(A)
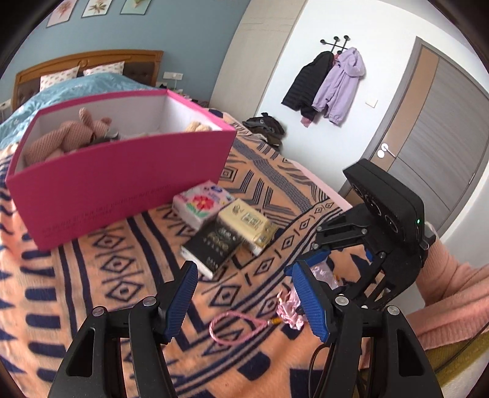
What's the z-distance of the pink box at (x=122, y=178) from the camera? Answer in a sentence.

The distance between the lens and the pink box at (x=122, y=178) is 15.7 cm.

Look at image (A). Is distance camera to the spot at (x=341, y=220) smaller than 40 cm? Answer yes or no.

yes

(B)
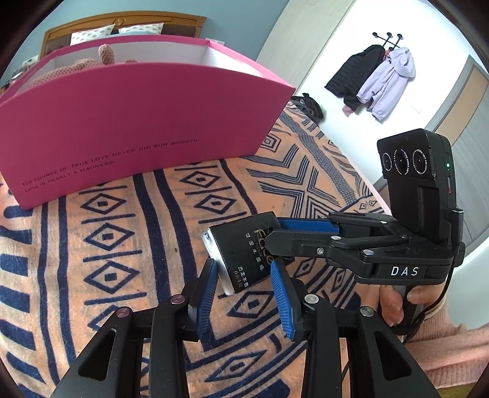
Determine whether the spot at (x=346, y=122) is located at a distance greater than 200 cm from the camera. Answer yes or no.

no

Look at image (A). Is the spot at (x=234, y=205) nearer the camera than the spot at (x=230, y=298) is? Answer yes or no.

no

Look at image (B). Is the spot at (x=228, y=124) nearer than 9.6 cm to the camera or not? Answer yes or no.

no

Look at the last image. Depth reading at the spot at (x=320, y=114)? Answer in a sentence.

Along the camera's viewing axis, the spot at (x=320, y=114) is 135.7 cm out.

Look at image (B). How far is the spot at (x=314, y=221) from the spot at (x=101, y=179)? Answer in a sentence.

The vector from the spot at (x=314, y=221) to the spot at (x=101, y=179) has a length of 19.2 cm.

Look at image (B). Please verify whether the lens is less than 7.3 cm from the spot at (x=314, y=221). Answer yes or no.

no

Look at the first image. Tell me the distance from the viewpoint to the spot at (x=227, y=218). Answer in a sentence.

In camera coordinates, the spot at (x=227, y=218) has a depth of 23.3 cm.

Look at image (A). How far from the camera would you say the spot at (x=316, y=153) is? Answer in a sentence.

The spot at (x=316, y=153) has a depth from the camera of 147.2 cm.

